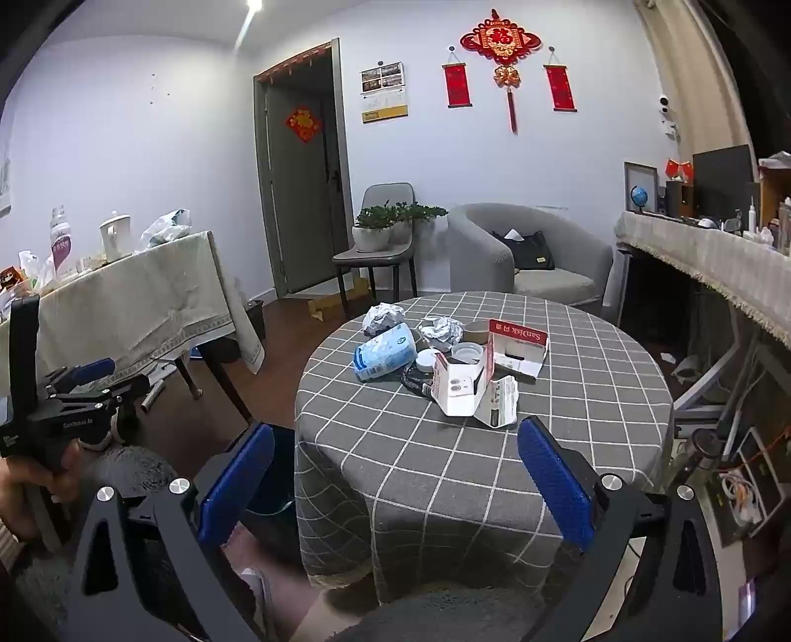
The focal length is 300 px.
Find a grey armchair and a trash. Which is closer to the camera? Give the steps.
Grey armchair: at (482, 263), depth ≈ 108.4 cm
Trash: at (383, 317), depth ≈ 44.4 cm
Comparison: 44.4 < 108.4
Closer to the camera: trash
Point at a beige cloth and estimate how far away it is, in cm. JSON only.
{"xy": [149, 306], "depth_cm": 53.6}
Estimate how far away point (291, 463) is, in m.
0.667
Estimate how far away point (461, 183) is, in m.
1.624
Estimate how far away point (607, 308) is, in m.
1.455
